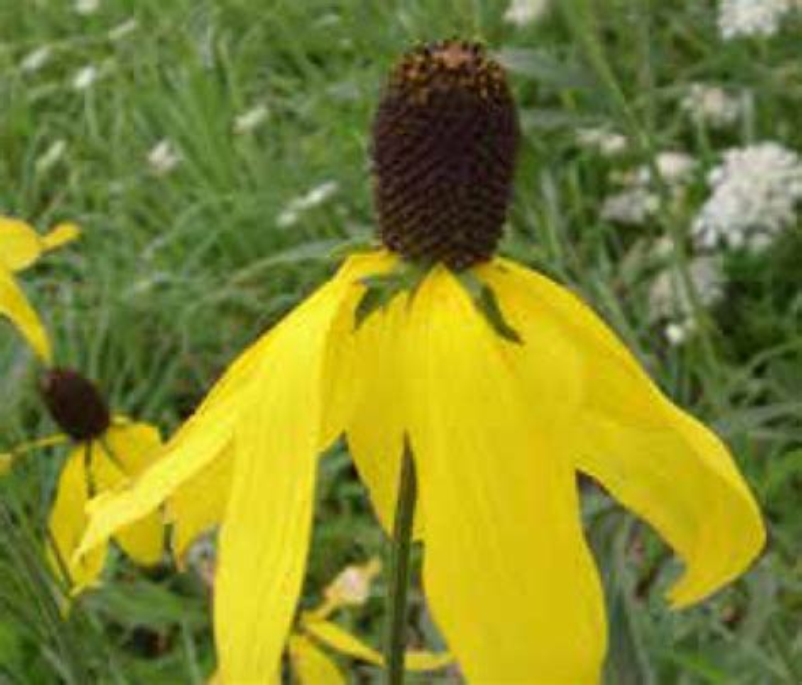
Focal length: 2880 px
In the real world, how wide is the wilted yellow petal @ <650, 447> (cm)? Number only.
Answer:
1.0
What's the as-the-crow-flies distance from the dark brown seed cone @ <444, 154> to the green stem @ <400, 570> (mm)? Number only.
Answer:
43
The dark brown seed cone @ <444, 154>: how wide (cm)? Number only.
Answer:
1.3
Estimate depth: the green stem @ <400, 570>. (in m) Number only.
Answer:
0.251
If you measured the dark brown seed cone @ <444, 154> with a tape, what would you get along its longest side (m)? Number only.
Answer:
0.021
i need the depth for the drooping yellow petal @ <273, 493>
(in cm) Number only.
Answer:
24.6
